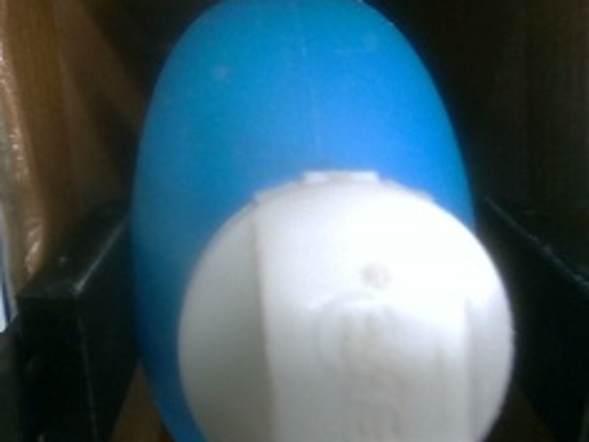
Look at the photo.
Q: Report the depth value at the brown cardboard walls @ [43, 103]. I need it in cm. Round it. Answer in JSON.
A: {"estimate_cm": 9}
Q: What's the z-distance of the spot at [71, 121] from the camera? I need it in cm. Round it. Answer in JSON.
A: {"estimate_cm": 10}
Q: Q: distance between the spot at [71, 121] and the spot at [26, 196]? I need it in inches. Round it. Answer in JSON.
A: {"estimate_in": 1}
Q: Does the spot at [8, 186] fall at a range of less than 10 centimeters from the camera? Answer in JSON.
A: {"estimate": true}
